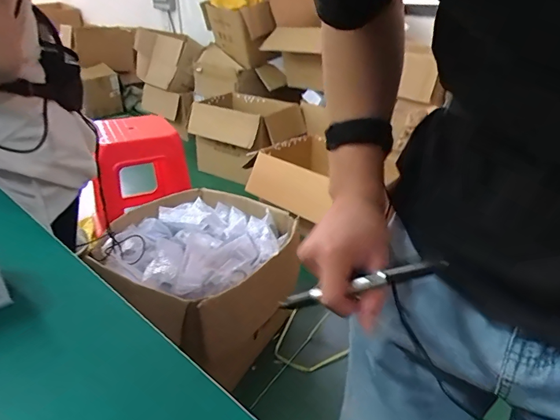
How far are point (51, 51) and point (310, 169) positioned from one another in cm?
135.1

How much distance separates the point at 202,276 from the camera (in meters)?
0.999

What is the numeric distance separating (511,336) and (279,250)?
74.5 centimetres

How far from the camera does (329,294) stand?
1.223ft

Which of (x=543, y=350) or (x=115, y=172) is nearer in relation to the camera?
(x=543, y=350)

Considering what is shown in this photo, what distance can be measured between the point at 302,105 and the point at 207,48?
76.1 centimetres

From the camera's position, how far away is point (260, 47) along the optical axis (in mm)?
2252

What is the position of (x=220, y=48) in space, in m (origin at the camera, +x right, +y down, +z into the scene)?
(-0.364, -0.990, 2.565)

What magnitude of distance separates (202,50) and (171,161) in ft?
4.490

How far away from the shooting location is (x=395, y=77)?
43.2 centimetres

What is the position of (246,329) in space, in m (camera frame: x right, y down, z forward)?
(-0.083, 0.299, 1.046)

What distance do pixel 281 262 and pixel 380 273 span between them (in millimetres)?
722

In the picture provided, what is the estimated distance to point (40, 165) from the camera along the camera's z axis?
744mm

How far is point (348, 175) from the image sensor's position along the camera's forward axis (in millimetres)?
417

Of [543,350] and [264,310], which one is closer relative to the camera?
[543,350]

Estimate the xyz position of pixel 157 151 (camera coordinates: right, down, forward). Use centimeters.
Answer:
(-43.2, -20.4, 146.8)

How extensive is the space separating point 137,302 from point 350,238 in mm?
701

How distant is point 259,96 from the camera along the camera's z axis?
2.544 m

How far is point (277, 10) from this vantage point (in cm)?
221.6

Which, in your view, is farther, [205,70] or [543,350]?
[205,70]

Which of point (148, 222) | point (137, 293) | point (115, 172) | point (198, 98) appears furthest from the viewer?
point (198, 98)

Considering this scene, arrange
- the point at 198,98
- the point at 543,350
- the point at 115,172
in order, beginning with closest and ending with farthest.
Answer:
the point at 543,350, the point at 115,172, the point at 198,98

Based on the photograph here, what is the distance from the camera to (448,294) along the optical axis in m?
0.383
